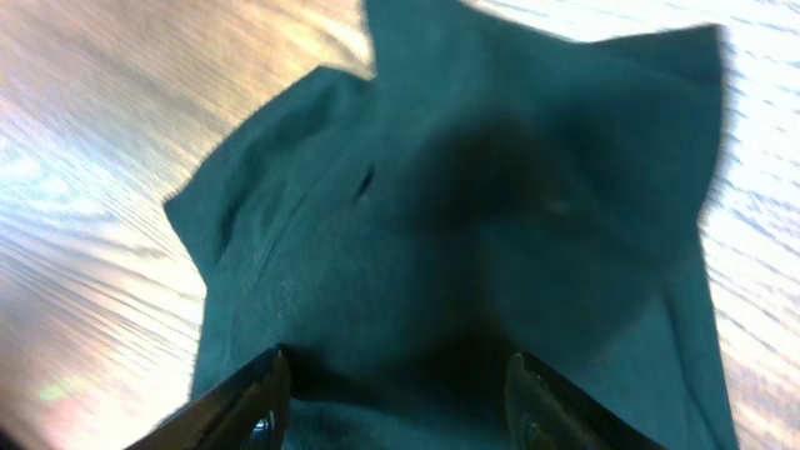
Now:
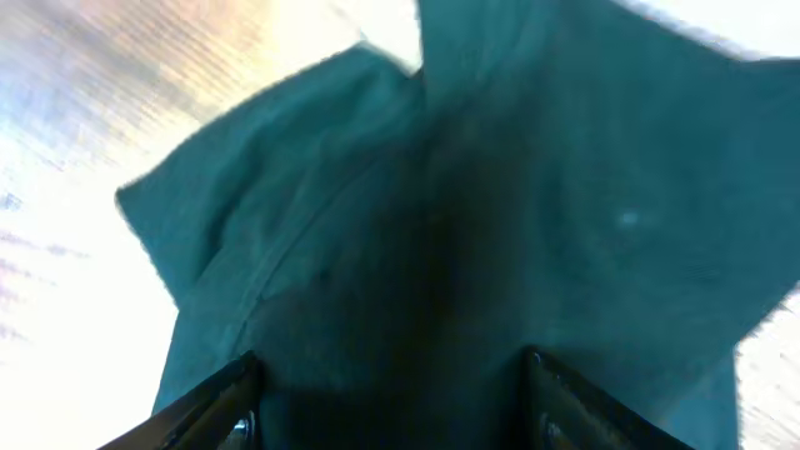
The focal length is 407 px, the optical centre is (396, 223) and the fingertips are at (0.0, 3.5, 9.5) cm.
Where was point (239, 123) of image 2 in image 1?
[239, 137]
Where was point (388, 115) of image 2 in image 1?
[350, 115]
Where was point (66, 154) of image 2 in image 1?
[142, 176]
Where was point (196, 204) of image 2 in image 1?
[212, 206]
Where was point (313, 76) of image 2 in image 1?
[284, 98]
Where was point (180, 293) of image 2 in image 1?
[207, 274]
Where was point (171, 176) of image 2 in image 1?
[195, 183]
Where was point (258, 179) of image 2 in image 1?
[257, 184]
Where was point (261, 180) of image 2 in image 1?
[260, 184]
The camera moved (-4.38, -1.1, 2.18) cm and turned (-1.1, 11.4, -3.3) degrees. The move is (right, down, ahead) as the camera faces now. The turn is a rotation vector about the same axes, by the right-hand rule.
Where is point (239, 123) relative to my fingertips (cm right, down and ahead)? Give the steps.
Same point in image 1: (239, 137)
Lens distortion: small
With the camera's turn undone = (239, 137) rotated by (1.1, -11.4, 3.3) degrees = (142, 107)
Shift in x = 142 - 239 = -97 px
Pixels from centre = 142 - 396 = -254 px
Depth = (focal length * move right - pixels from centre * move ahead) / shift = (407 * (-4.38) - (-254) * 2.18) / (-97) = (-1782.66 - (-553.72)) / (-97) = -1228.94 / (-97) = 12.7 cm
Right of the camera = (x - centre x) * depth / focal length = (239 - 396) * 12.7 / 407 = -4.9 cm
Down from the camera = (y - centre y) * depth / focal length = (123 - 223) * 12.7 / 407 = -3.1 cm
Offset = (right, down, depth) - fingertips = (-4.9, -3.1, 12.7) - (0.0, 3.5, 9.5) = (-4.9, -6.6, 3.2) cm
Would closing now pinch that exact spot? no
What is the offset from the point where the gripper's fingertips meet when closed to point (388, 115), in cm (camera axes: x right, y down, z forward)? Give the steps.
Same point in image 1: (350, 115)
Lens distortion: small
With the camera's turn undone = (350, 115) rotated by (1.1, -11.4, 3.3) degrees = (271, 97)
Shift in x = 271 - 388 = -117 px
Pixels from centre = 271 - 396 = -125 px
Depth = (focal length * move right - pixels from centre * move ahead) / shift = (407 * (-4.38) - (-125) * 2.18) / (-117) = (-1782.66 - (-272.5)) / (-117) = -1510.16 / (-117) = 12.9 cm
Right of the camera = (x - centre x) * depth / focal length = (388 - 396) * 12.9 / 407 = -0.3 cm
Down from the camera = (y - centre y) * depth / focal length = (115 - 223) * 12.9 / 407 = -3.4 cm
Offset = (right, down, depth) - fingertips = (-0.3, -3.4, 12.9) - (0.0, 3.5, 9.5) = (-0.3, -6.9, 3.4) cm
Would closing now pinch that exact spot? no
